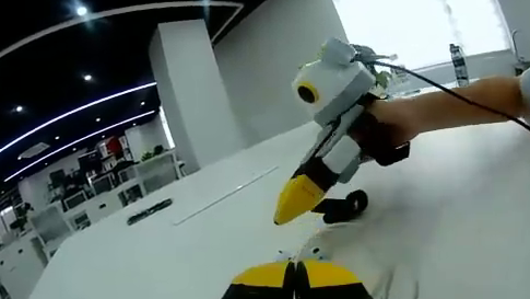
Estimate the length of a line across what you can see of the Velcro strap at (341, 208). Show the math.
Real span ≈ 5.2 cm
Edge pixels: (323, 214), (367, 201)
Span in pixels = √((367 - 323)² + (214 - 201)²) = 46 px
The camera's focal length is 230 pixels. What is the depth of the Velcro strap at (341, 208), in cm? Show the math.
Distance from the camera = focal length × real span / span in pixels = 230 × 5.2 / 46 = 26.0 cm
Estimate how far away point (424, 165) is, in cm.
28.9
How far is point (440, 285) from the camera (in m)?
0.106
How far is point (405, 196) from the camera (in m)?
0.236
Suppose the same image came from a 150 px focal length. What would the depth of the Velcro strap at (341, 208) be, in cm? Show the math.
Distance from the camera = focal length × real span / span in pixels = 150 × 5.2 / 46 = 17.0 cm
